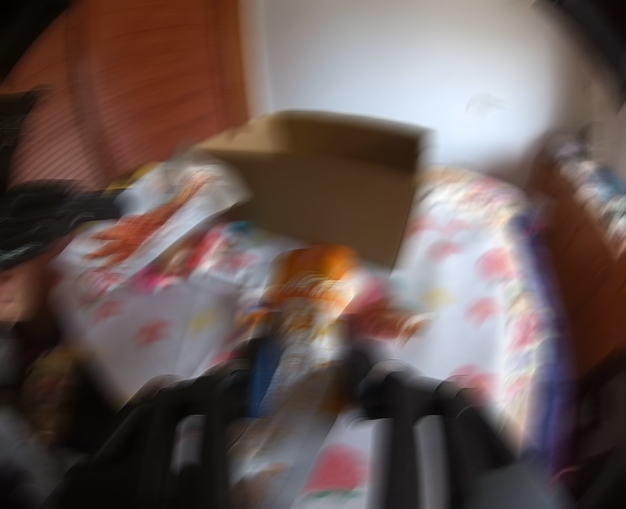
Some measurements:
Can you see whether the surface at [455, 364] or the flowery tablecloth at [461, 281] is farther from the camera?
the flowery tablecloth at [461, 281]
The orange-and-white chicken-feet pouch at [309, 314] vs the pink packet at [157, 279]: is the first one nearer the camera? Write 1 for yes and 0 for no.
1
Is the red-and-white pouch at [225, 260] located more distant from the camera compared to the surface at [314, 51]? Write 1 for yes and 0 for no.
0
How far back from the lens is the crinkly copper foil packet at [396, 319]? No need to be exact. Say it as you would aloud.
two hundred five millimetres
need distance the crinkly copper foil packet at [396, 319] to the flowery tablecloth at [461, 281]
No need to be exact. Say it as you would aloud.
one hundred twenty-seven millimetres
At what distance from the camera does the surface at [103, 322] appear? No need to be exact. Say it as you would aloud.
two hundred twenty-two millimetres
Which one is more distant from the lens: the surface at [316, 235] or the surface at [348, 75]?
the surface at [348, 75]
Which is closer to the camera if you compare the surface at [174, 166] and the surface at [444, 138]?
the surface at [174, 166]
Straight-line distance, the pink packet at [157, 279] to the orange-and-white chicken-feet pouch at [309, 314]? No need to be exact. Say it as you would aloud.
two hundred twenty-eight millimetres
